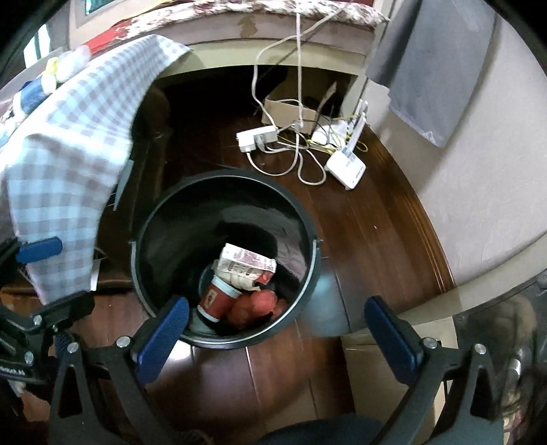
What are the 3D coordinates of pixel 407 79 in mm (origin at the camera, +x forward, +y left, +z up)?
(278, -270, 322)

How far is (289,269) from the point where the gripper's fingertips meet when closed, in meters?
0.268

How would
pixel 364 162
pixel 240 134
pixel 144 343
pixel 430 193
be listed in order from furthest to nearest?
1. pixel 364 162
2. pixel 240 134
3. pixel 430 193
4. pixel 144 343

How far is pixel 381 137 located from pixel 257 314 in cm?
73.6

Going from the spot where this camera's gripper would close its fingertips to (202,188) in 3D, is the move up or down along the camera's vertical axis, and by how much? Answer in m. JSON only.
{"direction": "up", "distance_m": 0.108}

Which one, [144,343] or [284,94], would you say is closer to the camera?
[144,343]

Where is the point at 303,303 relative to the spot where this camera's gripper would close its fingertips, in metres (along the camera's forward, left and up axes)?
(0.090, -0.029, -0.037)

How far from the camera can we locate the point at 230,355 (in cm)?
39.1

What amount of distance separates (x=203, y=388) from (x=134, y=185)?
52.5 cm

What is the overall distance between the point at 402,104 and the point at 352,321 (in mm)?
504

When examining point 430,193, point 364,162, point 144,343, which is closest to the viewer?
point 144,343

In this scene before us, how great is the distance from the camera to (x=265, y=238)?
0.415 m

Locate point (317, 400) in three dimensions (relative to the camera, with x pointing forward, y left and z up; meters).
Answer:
(0.356, -0.092, -0.366)

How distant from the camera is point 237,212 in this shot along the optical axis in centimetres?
37.8

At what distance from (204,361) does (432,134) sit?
661 millimetres

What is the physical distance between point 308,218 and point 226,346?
7.24 inches

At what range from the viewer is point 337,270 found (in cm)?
50.3

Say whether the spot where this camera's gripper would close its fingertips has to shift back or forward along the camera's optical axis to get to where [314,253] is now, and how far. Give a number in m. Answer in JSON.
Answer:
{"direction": "forward", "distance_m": 0.113}

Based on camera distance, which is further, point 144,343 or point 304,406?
point 304,406

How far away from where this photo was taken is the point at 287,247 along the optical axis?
36.8 cm

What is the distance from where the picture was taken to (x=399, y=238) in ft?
1.843

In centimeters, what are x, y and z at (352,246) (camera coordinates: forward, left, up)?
(53.6, -20.6, -3.0)

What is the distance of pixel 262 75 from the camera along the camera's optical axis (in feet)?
1.888

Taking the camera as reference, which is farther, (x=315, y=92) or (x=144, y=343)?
(x=315, y=92)

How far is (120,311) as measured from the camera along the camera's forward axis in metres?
0.393

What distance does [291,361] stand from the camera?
397 millimetres

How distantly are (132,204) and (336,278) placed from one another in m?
0.547
